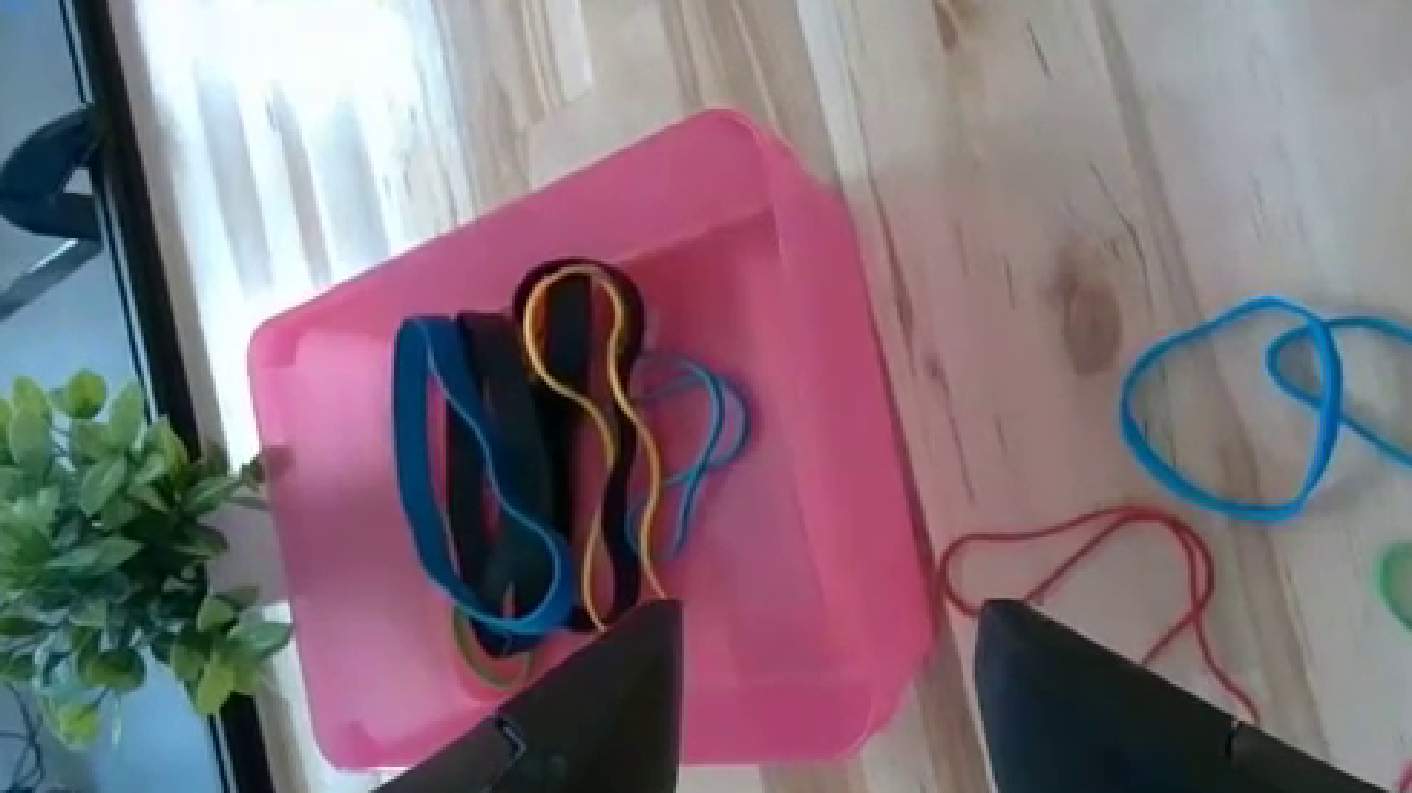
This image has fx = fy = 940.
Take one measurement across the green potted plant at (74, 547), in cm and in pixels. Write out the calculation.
Physical span: about 13.3 cm
Edges: (6, 394), (137, 688)
Span in the image = sqrt((137 - 6)^2 + (688 - 394)^2) = 322 px
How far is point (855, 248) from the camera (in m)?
0.310
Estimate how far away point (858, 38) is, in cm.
30.6
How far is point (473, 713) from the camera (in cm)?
42.1
